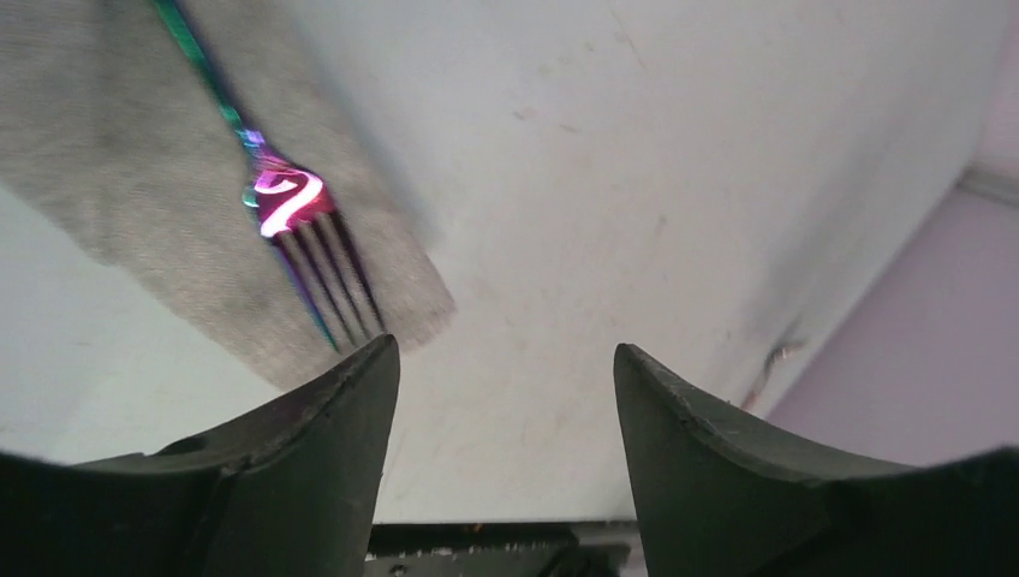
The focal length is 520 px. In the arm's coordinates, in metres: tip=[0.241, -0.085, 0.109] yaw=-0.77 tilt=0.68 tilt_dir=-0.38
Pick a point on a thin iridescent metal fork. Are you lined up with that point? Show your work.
Thin iridescent metal fork: at (287, 198)
Going straight down, the gripper lands at: (402, 255)
Offset right in the image ≈ -0.031 m
Offset up in the image ≈ 0.029 m
Image right, in the arm's axes = (cos(yaw), sin(yaw)) = (cos(-0.77), sin(-0.77)) = (0.718, -0.696)
Image up, in the arm's axes = (-sin(yaw), cos(yaw)) = (0.696, 0.718)
Move = offset right × image right + offset up × image up = -0.031 × (0.718, -0.696) + 0.029 × (0.696, 0.718) = (-0.002, 0.042) m
Goal = tip + move = (0.241, -0.085) + (-0.002, 0.042) = (0.239, -0.043) m
Length of the move = √((-0.002)² + 0.042²) = 0.042 m
Lined up (within 0.02 m)? 0.042 ≥ 0.02, so no
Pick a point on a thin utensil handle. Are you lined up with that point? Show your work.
Thin utensil handle: at (178, 23)
Going straight down, the gripper lands at: (402, 255)
Offset right in the image ≈ -0.045 m
Offset up in the image ≈ 0.081 m
Image right, in the arm's axes = (cos(yaw), sin(yaw)) = (cos(-0.77), sin(-0.77)) = (0.718, -0.696)
Image up, in the arm's axes = (-sin(yaw), cos(yaw)) = (0.696, 0.718)
Move = offset right × image right + offset up × image up = -0.045 × (0.718, -0.696) + 0.081 × (0.696, 0.718) = (0.024, 0.089) m
Goal = tip + move = (0.241, -0.085) + (0.024, 0.089) = (0.265, 0.004) m
Length of the move = √(0.024² + 0.089²) = 0.092 m
Lined up (within 0.02 m)? 0.092 ≥ 0.02, so no
